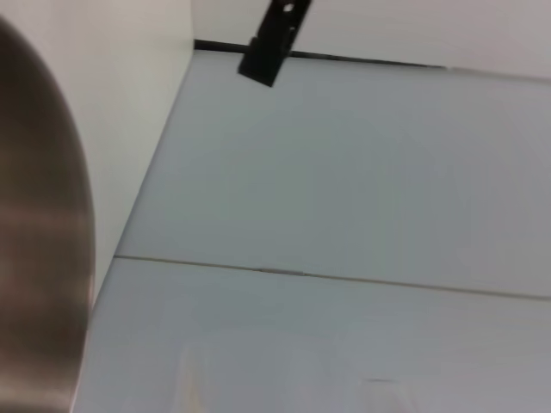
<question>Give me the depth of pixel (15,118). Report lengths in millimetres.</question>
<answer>About 203mm from the camera.</answer>
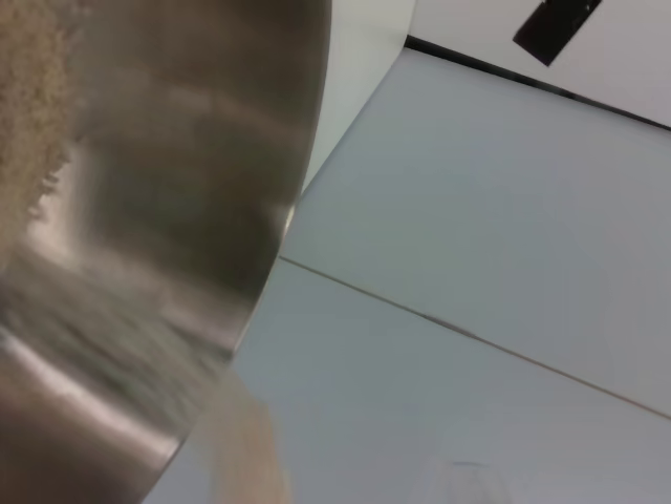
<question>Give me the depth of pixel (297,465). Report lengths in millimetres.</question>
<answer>About 448mm from the camera.</answer>
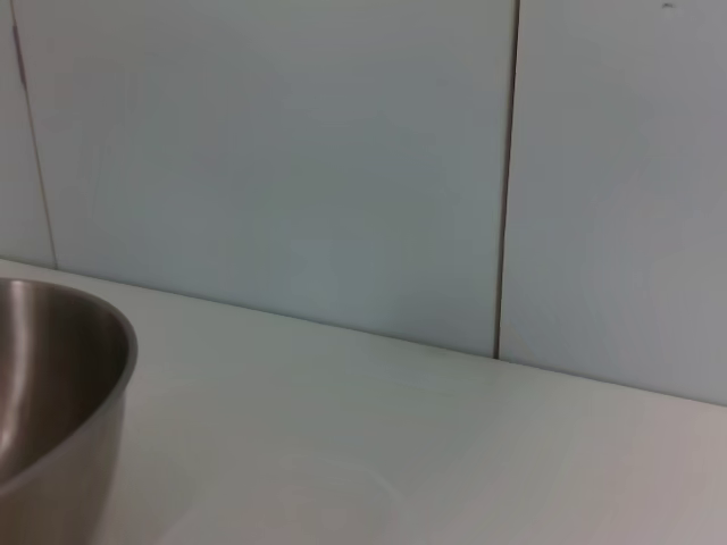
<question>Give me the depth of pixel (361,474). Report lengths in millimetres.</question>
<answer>About 334mm from the camera.</answer>
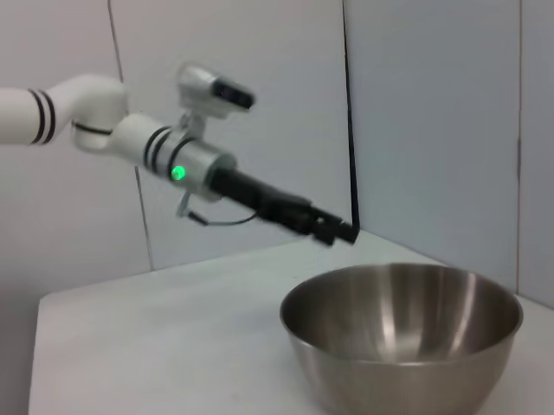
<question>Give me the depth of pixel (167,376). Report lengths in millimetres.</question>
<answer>About 570mm from the camera.</answer>
